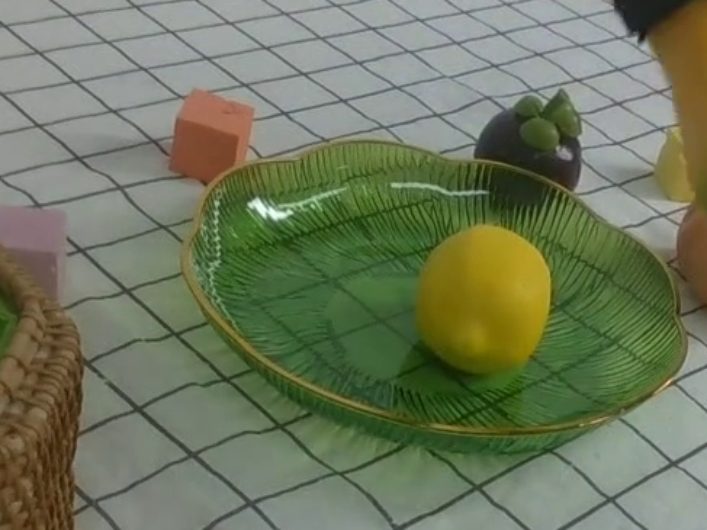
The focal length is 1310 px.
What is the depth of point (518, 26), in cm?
105.5
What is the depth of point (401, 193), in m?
0.736
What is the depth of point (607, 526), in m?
0.600
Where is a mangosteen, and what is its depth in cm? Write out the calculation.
Location: (527, 138)
Edge pixels: (496, 115), (580, 144)
Size in the image = √((580 - 496)² + (144 - 115)²) = 89 px
Actual size ≈ 5.3 cm
Distance from the camera = focal length · actual size / size in the image = 1310 · 5.3 / 89 = 78.0 cm
